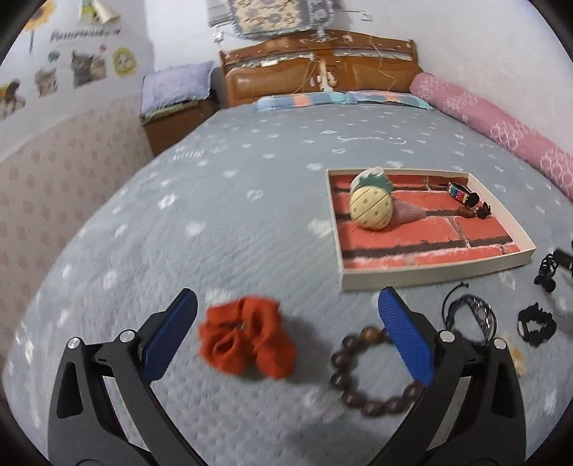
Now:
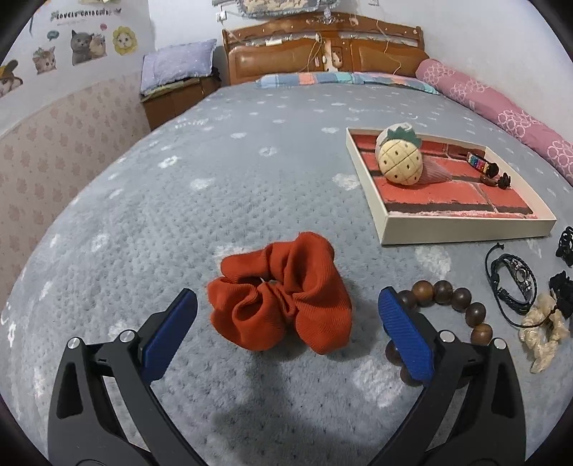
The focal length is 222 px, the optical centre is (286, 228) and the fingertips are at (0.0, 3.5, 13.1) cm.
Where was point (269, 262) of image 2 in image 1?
[241, 313]
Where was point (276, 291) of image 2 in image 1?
[244, 335]
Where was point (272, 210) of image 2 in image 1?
[253, 259]
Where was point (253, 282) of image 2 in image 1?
[228, 328]
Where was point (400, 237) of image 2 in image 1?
[358, 286]
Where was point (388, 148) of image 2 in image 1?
[358, 196]
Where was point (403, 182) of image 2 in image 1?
[372, 227]
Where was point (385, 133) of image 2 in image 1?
[357, 180]
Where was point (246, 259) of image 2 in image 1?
[224, 311]
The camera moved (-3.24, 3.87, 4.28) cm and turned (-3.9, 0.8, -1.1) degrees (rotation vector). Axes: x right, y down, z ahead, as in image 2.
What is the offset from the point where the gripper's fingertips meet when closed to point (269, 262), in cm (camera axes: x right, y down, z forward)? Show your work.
Same point in image 1: (241, 313)
Lens distortion: too large to triangulate
Depth ≈ 14.4 cm
Right of the camera = (x − centre x) × depth / focal length = (269 − 286) × 14.4 / 222 = -1.1 cm
Down from the camera = (y − centre y) × depth / focal length = (262 − 228) × 14.4 / 222 = 2.2 cm
From the fingertips = (right, down, depth) − fingertips = (-1.1, 2.2, 14.4) − (0.0, 3.5, 13.1) = (-1.1, -1.3, 1.3) cm
Between the fingers? no
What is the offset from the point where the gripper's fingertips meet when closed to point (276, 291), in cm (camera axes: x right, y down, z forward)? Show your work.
Same point in image 1: (244, 335)
Lens distortion: too large to triangulate
Depth ≈ 12.6 cm
Right of the camera = (x − centre x) × depth / focal length = (276 − 286) × 12.6 / 222 = -0.6 cm
Down from the camera = (y − centre y) × depth / focal length = (291 − 228) × 12.6 / 222 = 3.6 cm
From the fingertips = (right, down, depth) − fingertips = (-0.6, 3.6, 12.6) − (0.0, 3.5, 13.1) = (-0.6, 0.1, -0.5) cm
Between the fingers? yes
